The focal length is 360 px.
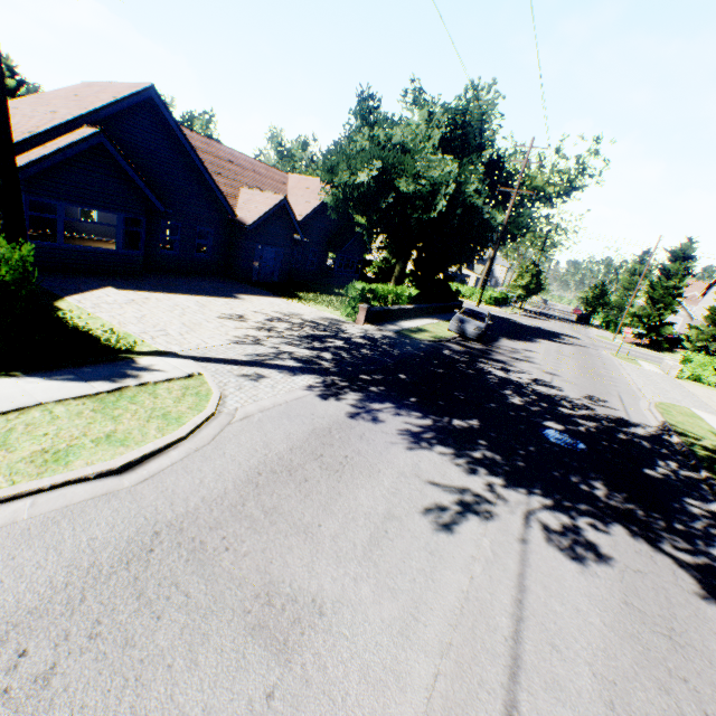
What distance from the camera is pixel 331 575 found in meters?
4.03

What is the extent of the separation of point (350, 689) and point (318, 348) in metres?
9.49

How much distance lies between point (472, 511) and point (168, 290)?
14.5 meters

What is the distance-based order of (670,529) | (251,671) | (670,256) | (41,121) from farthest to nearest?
(670,256), (41,121), (670,529), (251,671)

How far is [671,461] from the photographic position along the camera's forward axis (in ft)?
32.2

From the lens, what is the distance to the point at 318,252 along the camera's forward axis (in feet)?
94.5

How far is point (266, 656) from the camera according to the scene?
3137 millimetres

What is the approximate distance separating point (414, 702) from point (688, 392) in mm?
25742

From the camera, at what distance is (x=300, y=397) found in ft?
26.7

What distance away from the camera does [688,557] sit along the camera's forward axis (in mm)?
5887

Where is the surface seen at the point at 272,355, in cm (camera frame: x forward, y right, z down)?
(1025, -245, -8)

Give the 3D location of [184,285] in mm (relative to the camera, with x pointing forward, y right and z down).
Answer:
(16562, -8048, -3338)

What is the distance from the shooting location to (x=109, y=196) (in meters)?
14.3

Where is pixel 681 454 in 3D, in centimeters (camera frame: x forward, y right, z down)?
(1052, 952, 284)

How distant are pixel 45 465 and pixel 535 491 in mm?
7628

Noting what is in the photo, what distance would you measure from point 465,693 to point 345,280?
98.6 ft

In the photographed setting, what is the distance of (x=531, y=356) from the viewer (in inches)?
788

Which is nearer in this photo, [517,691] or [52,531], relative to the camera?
[517,691]

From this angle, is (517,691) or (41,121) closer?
(517,691)

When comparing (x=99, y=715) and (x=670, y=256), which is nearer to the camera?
(x=99, y=715)

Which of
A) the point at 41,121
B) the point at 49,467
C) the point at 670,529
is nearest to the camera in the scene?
the point at 49,467

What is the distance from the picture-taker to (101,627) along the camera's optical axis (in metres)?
3.04

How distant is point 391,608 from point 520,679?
1.34m
